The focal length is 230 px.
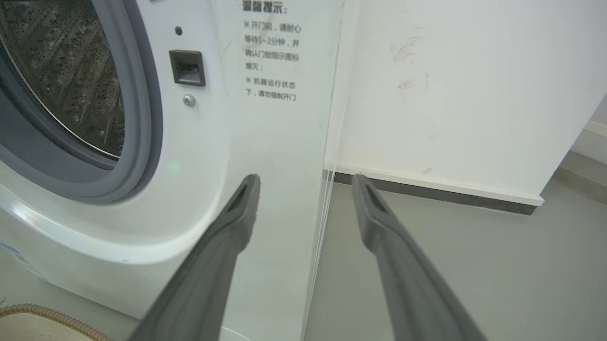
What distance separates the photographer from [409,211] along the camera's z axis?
0.756 metres

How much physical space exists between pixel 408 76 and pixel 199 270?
735mm

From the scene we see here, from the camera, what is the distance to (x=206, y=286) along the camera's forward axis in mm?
61

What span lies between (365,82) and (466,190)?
48.0 centimetres

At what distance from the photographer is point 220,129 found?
0.172 m

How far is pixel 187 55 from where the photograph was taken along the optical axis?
0.495ft

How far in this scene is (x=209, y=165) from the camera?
195mm

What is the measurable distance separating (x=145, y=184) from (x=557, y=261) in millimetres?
972

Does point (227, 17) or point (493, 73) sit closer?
point (227, 17)

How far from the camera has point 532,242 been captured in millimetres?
660

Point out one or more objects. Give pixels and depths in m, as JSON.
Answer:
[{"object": "dark baseboard", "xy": [450, 196], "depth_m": 0.785}, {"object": "washing machine", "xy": [199, 141], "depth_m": 0.186}]

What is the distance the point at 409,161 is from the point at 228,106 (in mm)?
740

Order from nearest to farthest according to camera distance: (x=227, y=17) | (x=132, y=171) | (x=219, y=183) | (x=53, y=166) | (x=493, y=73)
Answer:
(x=227, y=17) → (x=219, y=183) → (x=132, y=171) → (x=53, y=166) → (x=493, y=73)

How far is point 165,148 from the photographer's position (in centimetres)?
20.1

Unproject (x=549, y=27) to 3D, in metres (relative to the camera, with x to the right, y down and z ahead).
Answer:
(0.593, -0.332, 0.523)

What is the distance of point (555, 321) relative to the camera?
46.7 cm

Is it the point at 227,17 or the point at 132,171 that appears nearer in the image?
the point at 227,17

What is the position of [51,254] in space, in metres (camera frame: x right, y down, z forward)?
(-0.394, 0.140, 0.350)
